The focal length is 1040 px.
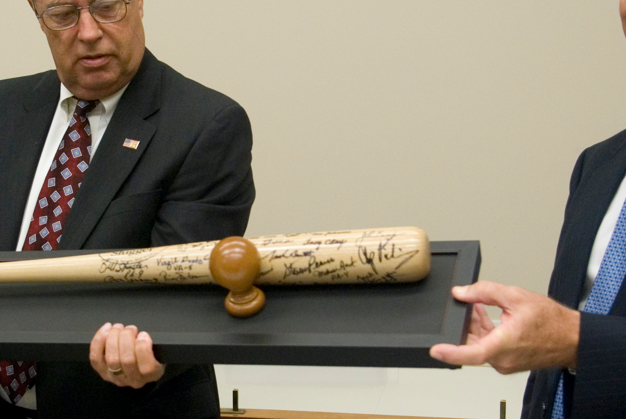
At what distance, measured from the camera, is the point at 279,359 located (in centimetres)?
135

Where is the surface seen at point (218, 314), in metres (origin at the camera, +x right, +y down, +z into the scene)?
(-0.13, 0.15, 1.46)

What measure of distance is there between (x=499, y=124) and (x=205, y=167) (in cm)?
247

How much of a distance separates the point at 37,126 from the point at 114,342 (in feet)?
2.49

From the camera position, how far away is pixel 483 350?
4.34 ft

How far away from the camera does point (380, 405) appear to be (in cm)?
255

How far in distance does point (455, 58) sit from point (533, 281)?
3.04 ft

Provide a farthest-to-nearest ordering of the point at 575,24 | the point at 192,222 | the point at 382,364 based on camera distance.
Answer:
the point at 575,24 → the point at 192,222 → the point at 382,364

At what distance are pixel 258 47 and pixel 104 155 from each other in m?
2.41

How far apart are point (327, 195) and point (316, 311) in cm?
283

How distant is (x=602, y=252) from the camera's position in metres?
1.79

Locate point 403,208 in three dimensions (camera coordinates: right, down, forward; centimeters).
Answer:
(35, 0, 424)

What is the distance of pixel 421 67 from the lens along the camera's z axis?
13.7 feet

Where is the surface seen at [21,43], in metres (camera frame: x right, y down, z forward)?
(-1.21, -0.69, 4.25)

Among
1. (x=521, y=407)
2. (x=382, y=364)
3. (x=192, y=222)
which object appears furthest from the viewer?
(x=521, y=407)

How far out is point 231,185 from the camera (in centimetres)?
193

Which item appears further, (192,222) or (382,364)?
(192,222)

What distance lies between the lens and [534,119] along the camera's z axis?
4.16m

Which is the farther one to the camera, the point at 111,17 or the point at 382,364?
the point at 111,17

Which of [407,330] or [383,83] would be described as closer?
[407,330]

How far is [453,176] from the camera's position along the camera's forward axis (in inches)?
166

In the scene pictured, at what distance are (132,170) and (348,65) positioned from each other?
7.99ft

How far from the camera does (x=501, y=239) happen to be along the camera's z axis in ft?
13.8
